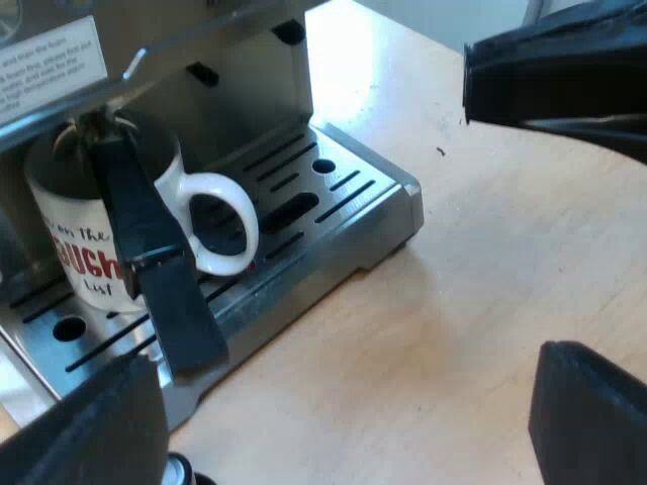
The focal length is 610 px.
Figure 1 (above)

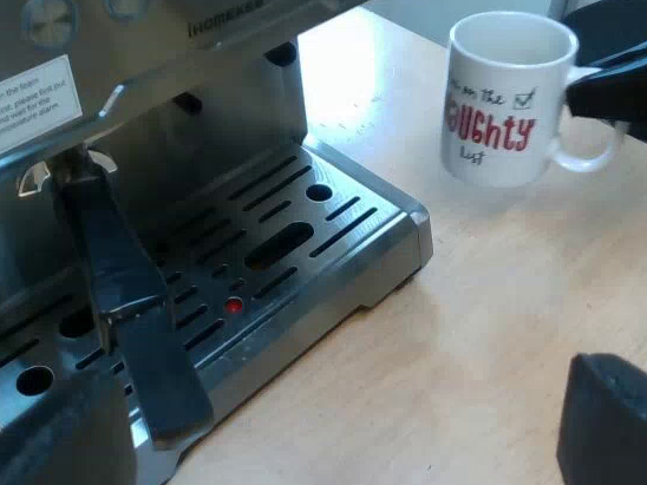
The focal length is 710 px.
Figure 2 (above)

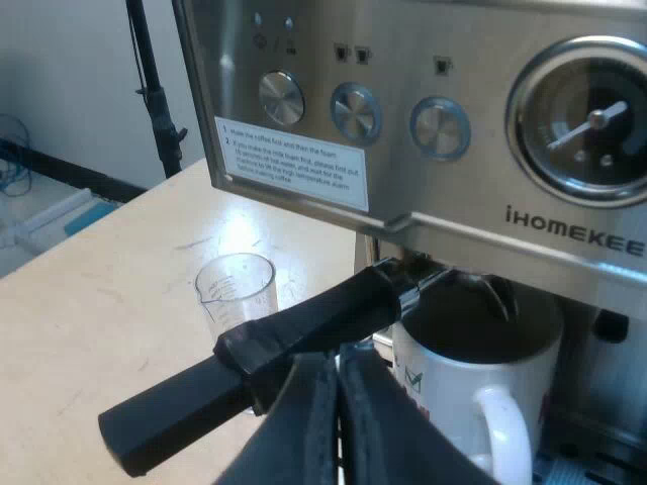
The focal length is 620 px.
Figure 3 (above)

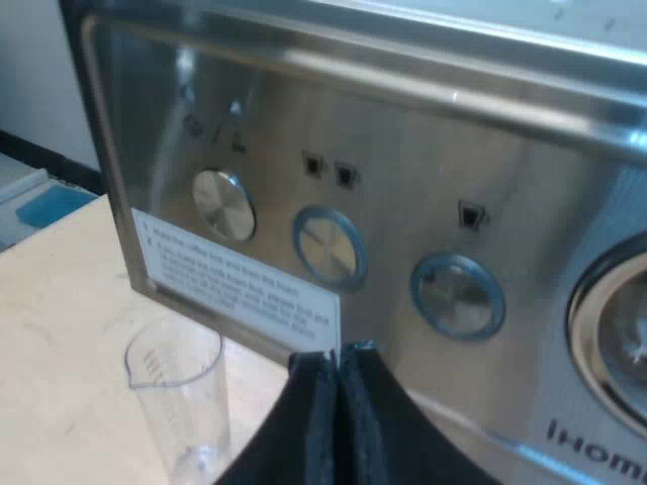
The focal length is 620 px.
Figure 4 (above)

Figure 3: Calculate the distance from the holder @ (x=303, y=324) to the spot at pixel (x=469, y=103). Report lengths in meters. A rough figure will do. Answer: 0.10 m
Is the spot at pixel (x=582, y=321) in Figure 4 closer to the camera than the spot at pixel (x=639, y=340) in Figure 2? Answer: yes
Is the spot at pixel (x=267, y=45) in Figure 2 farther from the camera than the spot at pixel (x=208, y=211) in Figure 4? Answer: yes
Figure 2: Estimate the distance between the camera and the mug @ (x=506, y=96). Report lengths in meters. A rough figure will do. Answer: 0.45 m
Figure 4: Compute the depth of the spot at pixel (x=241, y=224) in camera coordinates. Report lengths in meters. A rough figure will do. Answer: 0.15 m
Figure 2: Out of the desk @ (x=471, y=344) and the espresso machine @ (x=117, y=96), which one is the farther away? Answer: the desk
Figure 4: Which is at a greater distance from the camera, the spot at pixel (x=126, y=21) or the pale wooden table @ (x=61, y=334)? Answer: the pale wooden table @ (x=61, y=334)
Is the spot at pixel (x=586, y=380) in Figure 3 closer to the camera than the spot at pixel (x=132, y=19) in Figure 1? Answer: no
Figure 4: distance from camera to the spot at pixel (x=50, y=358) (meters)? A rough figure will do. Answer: 0.48 m
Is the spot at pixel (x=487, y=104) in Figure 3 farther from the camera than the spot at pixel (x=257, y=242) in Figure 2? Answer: no
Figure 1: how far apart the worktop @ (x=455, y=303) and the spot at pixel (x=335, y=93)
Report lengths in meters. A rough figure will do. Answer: 0.29 m
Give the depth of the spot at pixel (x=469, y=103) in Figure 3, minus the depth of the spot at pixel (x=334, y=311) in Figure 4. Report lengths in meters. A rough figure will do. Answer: 0.03 m
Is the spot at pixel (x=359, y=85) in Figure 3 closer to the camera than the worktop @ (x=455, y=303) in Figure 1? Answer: yes
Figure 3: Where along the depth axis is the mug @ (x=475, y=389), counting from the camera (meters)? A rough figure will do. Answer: 0.28 m
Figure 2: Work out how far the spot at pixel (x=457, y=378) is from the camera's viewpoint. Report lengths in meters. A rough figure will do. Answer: 0.47 m
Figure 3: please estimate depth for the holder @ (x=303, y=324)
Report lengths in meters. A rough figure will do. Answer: 0.23 m
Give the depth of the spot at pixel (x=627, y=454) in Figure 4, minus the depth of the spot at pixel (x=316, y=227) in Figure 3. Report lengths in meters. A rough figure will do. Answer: -0.53 m
